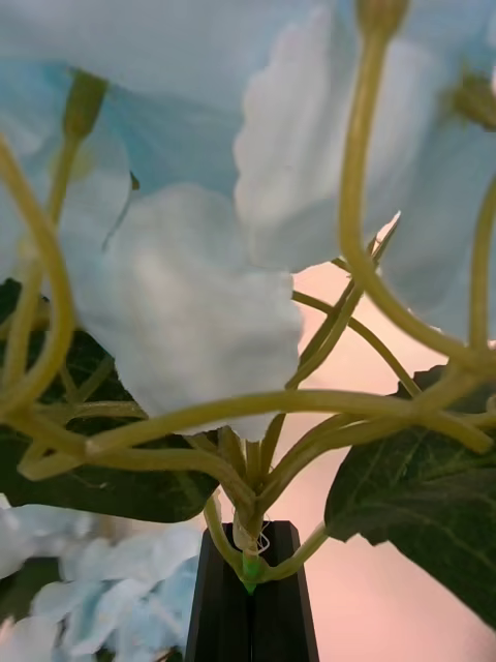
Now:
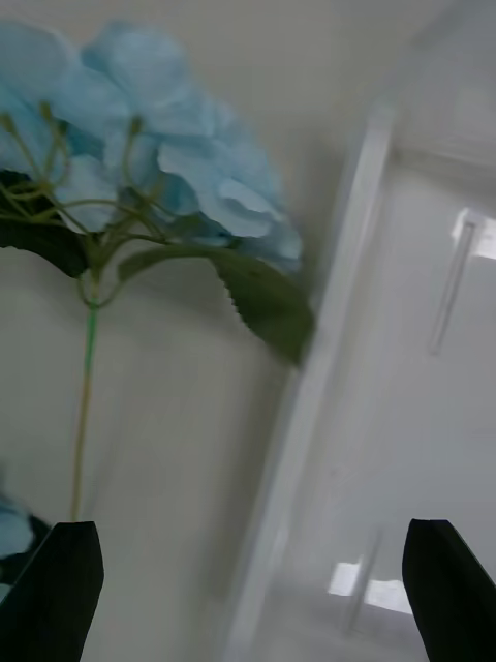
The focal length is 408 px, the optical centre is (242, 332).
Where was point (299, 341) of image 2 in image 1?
out of view
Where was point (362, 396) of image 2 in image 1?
out of view
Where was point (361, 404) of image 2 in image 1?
out of view
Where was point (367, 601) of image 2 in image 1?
out of view
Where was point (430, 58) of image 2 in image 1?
out of view
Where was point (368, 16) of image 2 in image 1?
out of view
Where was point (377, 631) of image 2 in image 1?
out of view
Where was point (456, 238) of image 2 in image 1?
out of view
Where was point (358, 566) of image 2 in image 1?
out of view
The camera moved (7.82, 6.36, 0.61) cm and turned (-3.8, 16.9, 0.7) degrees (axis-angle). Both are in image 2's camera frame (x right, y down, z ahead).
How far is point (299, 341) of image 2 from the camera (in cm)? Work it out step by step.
In image 1: out of view, so can't triangulate
Depth by eye ≈ 19.1 cm
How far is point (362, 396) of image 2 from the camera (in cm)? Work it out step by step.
In image 1: out of view, so can't triangulate
Depth by eye ≈ 23.4 cm
